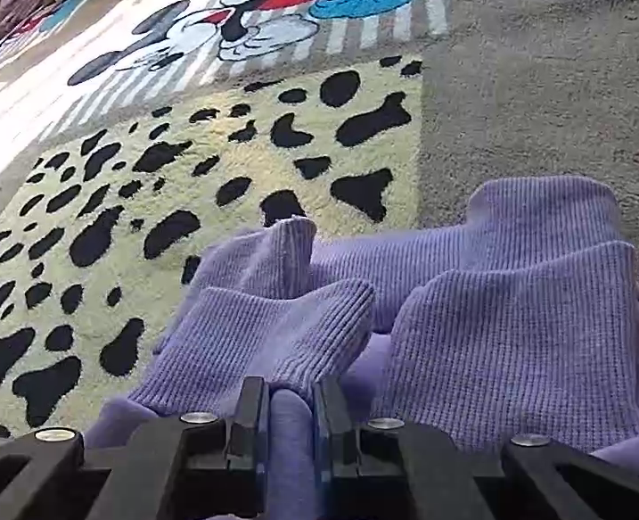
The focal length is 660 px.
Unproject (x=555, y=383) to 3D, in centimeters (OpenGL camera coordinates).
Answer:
(5.5, -2.9, -14.6)

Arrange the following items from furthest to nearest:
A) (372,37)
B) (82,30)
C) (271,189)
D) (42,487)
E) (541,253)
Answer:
(82,30) > (372,37) > (271,189) > (541,253) > (42,487)

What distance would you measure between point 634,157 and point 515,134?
2.27 inches

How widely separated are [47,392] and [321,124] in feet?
0.64

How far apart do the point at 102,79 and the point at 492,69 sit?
363 millimetres

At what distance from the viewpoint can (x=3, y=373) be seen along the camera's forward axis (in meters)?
0.30

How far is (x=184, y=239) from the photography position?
31.5cm

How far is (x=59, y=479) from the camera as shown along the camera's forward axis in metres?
0.08

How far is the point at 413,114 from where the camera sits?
12.85 inches

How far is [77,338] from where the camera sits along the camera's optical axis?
0.960 ft

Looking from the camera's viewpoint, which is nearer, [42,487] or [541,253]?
[42,487]

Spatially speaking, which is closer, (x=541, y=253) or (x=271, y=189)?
(x=541, y=253)

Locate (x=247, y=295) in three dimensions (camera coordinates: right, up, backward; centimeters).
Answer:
(-2.1, -1.0, -19.0)

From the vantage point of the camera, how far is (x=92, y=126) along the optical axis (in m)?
0.47

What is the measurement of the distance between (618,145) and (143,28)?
51.6 centimetres

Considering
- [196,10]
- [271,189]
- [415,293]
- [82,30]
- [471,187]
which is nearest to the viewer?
[415,293]

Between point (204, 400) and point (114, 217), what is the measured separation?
21.7cm

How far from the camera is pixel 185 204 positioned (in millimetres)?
337

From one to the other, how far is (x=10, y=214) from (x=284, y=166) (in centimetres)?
22.1

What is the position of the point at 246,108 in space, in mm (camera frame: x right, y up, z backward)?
(-44, 92, -397)

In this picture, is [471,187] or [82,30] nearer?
[471,187]

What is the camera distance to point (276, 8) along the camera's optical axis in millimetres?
511

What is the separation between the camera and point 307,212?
0.972ft
